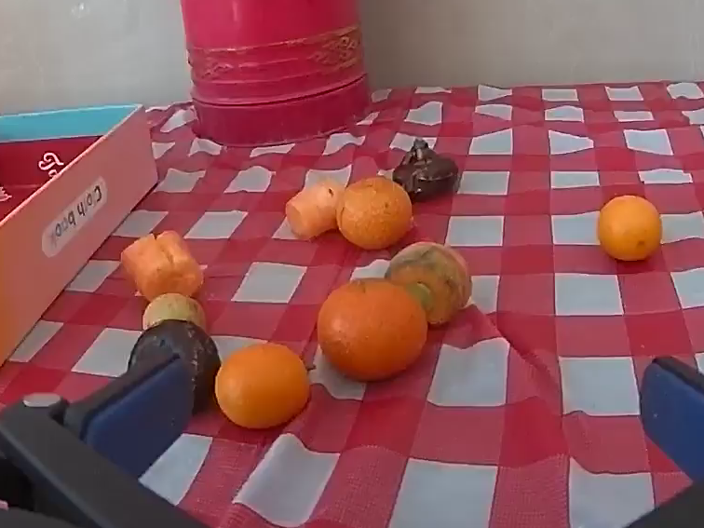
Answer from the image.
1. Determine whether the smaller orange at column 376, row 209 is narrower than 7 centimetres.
Yes.
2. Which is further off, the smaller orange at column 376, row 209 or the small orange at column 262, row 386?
The smaller orange.
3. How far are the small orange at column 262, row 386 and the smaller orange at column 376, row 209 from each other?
Roughly 13.2 centimetres.
